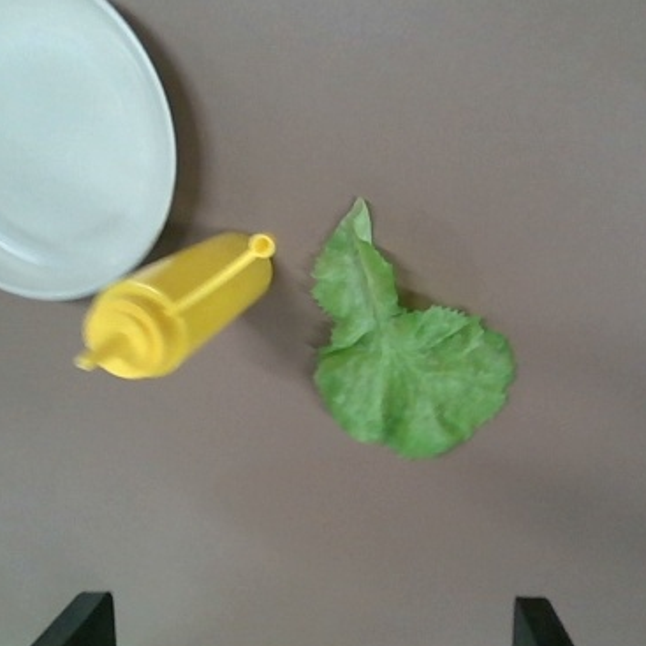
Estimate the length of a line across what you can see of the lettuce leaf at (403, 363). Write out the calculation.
Physical size: about 14.1 cm
Edge pixels: (313, 276), (473, 430)
Size in pixels = sqrt((473 - 313)^2 + (430 - 276)^2) = 222 px
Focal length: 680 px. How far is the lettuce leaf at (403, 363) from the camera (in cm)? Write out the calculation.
Depth = focal length * physical size / size in pixels = 680 * 14.1 / 222 = 43.2 cm
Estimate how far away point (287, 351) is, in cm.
45.5
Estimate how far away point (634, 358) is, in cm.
41.5
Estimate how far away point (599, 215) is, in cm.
38.9
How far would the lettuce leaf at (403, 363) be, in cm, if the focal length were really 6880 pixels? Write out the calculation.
Depth = focal length * physical size / size in pixels = 6880 * 14.1 / 222 = 437.0 cm
